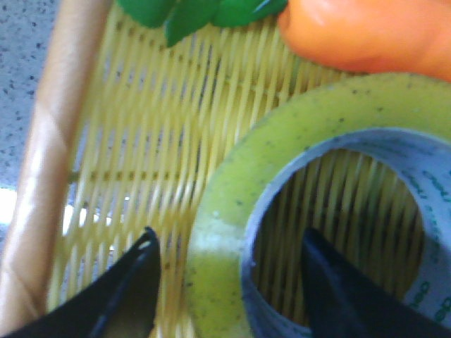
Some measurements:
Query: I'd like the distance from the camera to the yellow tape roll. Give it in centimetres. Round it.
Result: 10 cm
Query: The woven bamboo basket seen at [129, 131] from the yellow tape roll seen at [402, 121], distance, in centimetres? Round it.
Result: 9 cm
